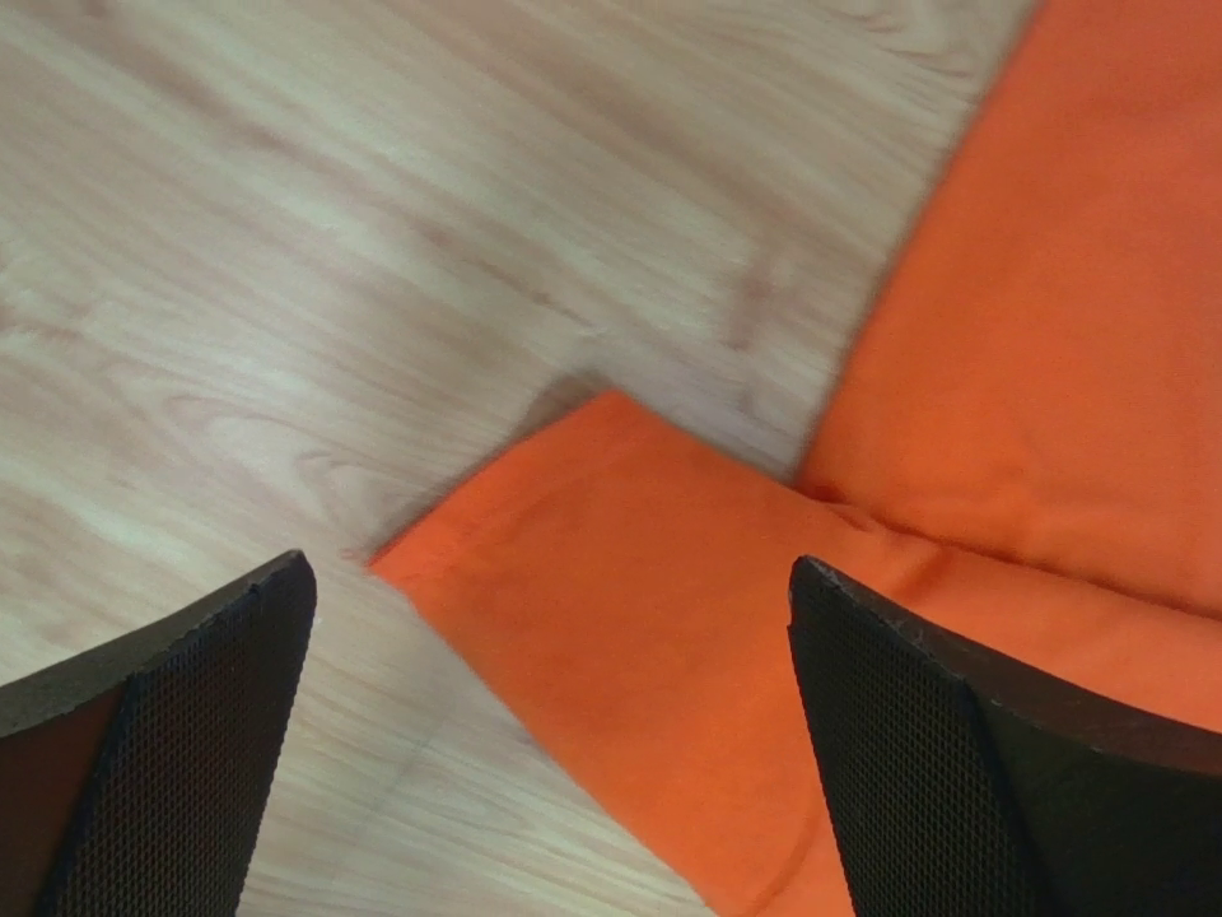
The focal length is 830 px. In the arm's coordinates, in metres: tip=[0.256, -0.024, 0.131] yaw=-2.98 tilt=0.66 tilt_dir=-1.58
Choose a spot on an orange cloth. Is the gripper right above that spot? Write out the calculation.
Orange cloth: at (1087, 422)
Where the gripper would land: (503, 438)
Gap right in the picture ~ 0.211 m
Gap up in the picture ~ 0.003 m
Picture right, in the arm's axes = (cos(yaw), sin(yaw)) = (cos(-2.98), sin(-2.98)) = (-0.987, -0.161)
Picture up, in the arm's axes = (-sin(yaw), cos(yaw)) = (0.161, -0.987)
Move = gap right * picture right + gap up * picture up = 0.211 * (-0.987, -0.161) + 0.003 * (0.161, -0.987) = (-0.208, -0.037) m
Goal = tip + move = (0.256, -0.024) + (-0.208, -0.037) = (0.048, -0.061) m
Distance to move = sqrt((-0.208)**2 + (-0.037)**2) = 0.211 m
Lined up (within 0.02 m)? 0.211 >= 0.02, so no
